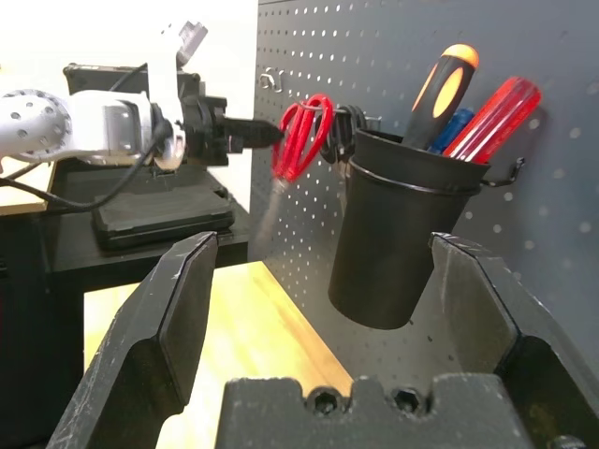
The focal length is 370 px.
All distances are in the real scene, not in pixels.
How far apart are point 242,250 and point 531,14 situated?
835 millimetres

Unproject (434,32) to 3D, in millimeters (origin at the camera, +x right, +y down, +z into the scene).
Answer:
(109, -146, 290)

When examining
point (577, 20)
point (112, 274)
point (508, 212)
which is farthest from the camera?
point (112, 274)

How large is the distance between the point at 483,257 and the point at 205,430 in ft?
1.22

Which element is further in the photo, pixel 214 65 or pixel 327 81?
pixel 214 65

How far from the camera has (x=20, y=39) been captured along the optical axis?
4.035ft

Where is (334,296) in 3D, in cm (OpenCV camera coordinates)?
(2.7, 5.3, 25.5)

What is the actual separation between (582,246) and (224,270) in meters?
0.53

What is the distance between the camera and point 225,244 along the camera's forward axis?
3.140ft

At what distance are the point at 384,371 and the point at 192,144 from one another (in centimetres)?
30.7

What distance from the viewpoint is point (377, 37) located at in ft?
1.14

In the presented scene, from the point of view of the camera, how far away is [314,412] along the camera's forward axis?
55mm

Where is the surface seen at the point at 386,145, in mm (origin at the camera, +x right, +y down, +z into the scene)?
(49, -41, 203)

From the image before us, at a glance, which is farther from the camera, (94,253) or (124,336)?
(94,253)

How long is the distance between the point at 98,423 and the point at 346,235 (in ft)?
0.62

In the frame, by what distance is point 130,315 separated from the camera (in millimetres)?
86

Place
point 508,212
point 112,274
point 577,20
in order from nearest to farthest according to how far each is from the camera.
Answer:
point 577,20
point 508,212
point 112,274

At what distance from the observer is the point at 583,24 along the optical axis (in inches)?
8.02

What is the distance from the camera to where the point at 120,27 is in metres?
1.31

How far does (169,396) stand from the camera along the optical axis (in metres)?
0.09

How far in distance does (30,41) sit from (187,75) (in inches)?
19.97

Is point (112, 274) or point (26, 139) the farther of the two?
point (112, 274)

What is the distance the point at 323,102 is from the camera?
1.117 feet
